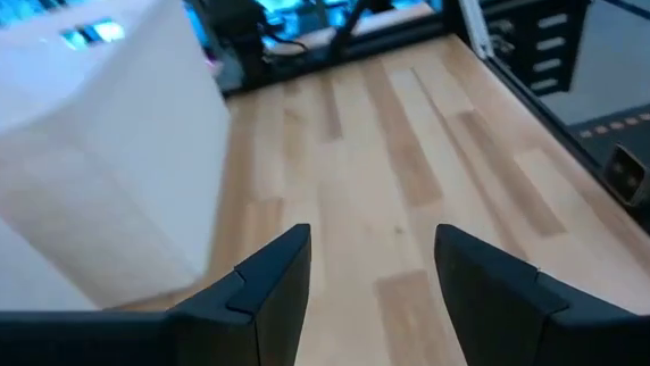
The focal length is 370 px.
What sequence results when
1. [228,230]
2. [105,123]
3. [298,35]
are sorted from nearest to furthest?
[105,123] < [228,230] < [298,35]

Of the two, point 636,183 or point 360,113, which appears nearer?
point 636,183

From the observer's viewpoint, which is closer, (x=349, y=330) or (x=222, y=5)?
(x=349, y=330)

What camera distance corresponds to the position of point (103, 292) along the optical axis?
352 millimetres

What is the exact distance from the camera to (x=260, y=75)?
0.652 meters

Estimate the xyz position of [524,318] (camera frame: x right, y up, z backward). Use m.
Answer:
(0.034, -0.023, -0.061)

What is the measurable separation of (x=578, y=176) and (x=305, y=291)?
0.355 meters

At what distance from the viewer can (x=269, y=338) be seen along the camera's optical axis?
0.066m

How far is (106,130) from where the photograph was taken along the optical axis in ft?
0.911

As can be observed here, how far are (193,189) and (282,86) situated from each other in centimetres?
29.7

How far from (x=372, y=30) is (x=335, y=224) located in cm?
43.5

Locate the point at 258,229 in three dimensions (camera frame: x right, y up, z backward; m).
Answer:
(-0.073, -0.051, -0.412)

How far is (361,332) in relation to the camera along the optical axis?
29.5cm

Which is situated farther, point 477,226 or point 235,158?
point 235,158

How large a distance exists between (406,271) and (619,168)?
20.1cm

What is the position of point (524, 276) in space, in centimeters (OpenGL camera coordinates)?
(3.9, -1.8, -6.9)

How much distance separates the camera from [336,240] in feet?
1.213

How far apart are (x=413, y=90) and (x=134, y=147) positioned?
0.371m

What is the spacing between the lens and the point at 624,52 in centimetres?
171.0

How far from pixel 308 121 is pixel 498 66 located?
285 millimetres

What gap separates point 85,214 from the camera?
285mm

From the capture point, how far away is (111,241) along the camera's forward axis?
0.309m

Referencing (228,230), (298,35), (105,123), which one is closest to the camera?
(105,123)
